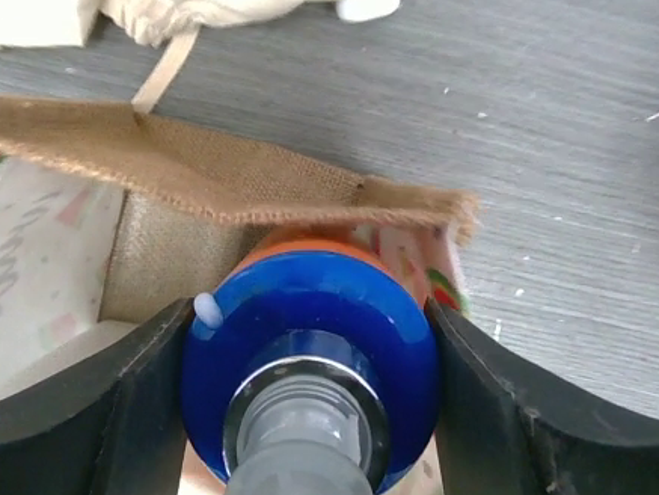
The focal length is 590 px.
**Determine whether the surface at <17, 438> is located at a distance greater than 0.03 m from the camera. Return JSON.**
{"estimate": true}

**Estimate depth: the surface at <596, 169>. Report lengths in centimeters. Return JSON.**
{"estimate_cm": 29.6}

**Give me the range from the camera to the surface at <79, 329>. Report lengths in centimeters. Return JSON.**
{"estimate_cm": 28.1}

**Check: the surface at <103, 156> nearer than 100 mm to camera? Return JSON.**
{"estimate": false}

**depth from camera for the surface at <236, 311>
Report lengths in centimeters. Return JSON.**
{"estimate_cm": 12.1}

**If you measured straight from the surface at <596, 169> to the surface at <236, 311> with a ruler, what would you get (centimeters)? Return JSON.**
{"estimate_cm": 23.8}

